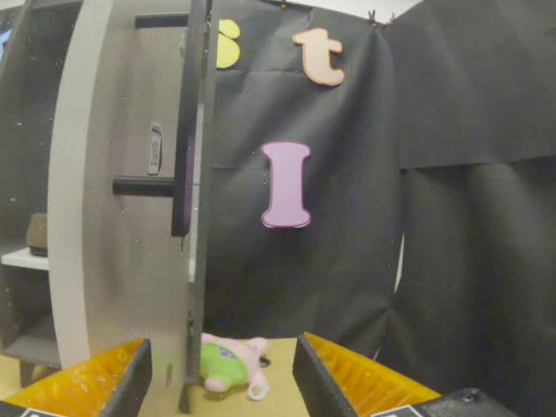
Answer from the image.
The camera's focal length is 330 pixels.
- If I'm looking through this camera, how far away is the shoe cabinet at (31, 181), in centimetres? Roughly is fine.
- about 54 centimetres
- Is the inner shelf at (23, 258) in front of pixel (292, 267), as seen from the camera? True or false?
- true
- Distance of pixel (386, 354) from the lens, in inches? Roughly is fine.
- about 43 inches
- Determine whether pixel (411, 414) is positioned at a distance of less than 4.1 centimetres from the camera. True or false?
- false
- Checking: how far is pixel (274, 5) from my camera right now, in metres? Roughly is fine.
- about 1.08 metres
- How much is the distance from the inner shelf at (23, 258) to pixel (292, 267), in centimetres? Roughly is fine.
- about 84 centimetres
